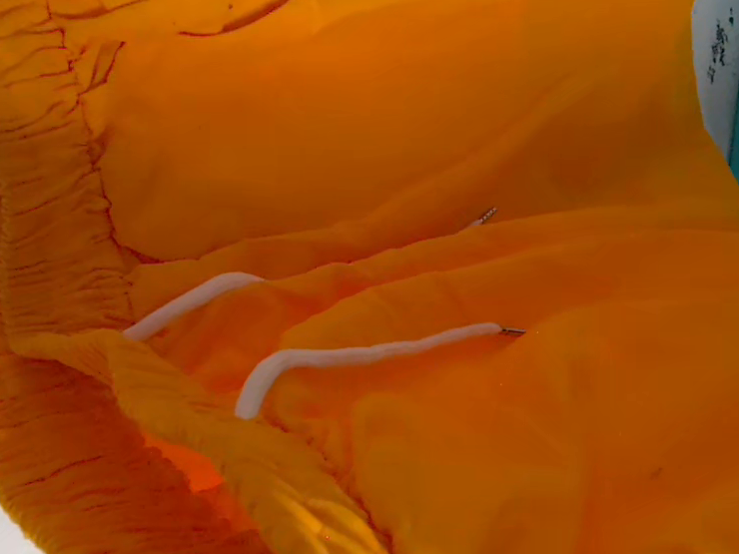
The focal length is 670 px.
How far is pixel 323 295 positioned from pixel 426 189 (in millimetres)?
90

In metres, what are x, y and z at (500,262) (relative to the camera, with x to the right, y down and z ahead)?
(0.050, -0.004, 0.266)

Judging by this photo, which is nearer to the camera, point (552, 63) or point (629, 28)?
point (552, 63)

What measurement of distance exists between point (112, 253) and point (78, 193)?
20 millimetres

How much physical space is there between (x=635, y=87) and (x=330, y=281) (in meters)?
0.260

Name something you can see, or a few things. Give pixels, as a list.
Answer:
- white drawstring [315,360]

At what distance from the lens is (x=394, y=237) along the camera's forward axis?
0.975 feet

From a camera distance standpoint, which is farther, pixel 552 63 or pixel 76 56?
pixel 552 63

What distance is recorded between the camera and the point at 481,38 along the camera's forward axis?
0.347 meters

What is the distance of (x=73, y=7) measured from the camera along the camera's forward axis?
0.222 m

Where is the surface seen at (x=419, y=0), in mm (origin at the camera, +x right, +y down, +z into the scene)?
(21, -111, 320)

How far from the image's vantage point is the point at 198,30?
25.4cm

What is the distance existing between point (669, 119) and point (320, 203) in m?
0.263

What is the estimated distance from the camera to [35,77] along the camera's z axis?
0.205 metres

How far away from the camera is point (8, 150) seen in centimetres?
20.0

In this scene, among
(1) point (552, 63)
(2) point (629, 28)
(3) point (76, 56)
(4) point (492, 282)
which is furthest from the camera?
(2) point (629, 28)

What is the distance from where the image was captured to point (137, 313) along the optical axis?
0.221m

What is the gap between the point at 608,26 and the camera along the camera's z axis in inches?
16.04
